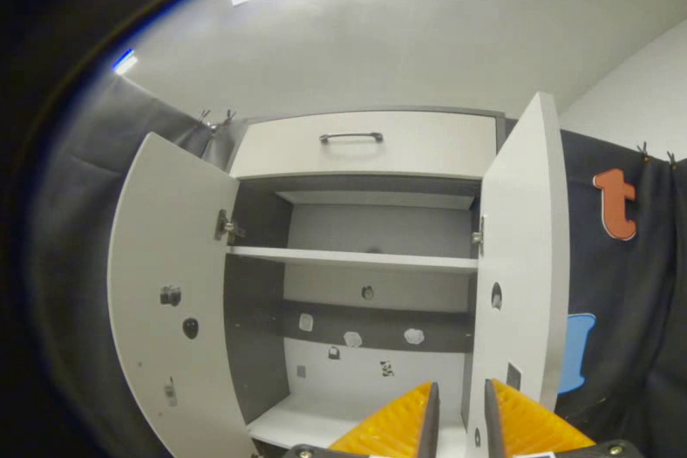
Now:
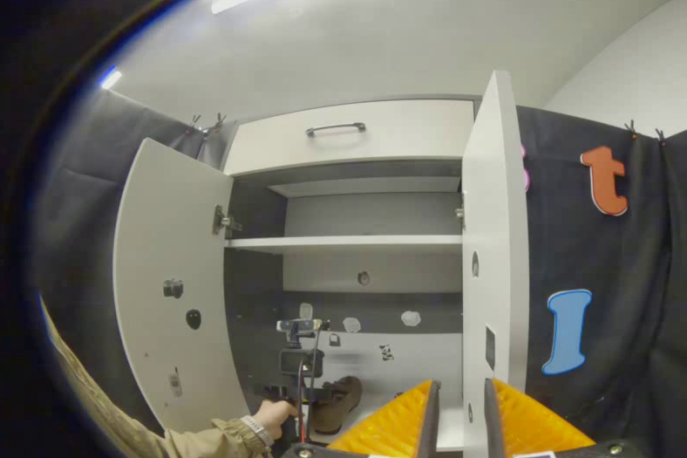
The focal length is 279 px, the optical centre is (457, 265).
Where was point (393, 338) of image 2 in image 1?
[395, 354]
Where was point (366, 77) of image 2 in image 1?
[379, 83]
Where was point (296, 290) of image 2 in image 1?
[297, 299]
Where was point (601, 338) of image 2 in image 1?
[602, 361]
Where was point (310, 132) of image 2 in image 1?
[325, 138]
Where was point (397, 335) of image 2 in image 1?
[398, 352]
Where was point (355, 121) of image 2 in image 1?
[372, 131]
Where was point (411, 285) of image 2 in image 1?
[415, 303]
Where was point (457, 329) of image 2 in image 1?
[463, 349]
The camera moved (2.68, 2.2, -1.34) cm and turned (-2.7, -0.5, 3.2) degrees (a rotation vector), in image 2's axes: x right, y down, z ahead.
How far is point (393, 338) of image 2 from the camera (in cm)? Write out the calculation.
Same point in image 1: (395, 354)
Lens distortion: too large to triangulate
Depth ≈ 70.8 cm
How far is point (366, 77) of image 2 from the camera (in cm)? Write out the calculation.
Same point in image 1: (379, 83)
Lens distortion: too large to triangulate
Depth ≈ 153.6 cm
